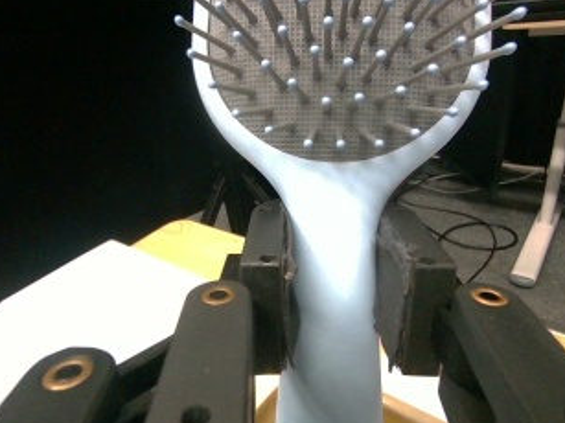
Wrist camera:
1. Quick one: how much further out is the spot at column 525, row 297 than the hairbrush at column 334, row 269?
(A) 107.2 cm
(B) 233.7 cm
(A)
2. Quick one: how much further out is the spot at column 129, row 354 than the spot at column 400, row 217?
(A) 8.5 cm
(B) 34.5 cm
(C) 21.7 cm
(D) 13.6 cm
(C)
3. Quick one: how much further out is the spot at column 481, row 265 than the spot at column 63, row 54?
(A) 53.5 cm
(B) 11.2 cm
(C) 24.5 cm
(A)
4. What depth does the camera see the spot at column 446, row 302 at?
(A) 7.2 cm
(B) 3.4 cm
(A)
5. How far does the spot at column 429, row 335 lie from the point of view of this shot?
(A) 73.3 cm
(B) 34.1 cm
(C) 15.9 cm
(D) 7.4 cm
(D)
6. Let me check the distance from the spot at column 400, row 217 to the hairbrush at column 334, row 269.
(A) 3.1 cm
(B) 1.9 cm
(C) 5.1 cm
(B)
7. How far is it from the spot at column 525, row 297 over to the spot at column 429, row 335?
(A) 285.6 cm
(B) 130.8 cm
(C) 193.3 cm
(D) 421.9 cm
(B)
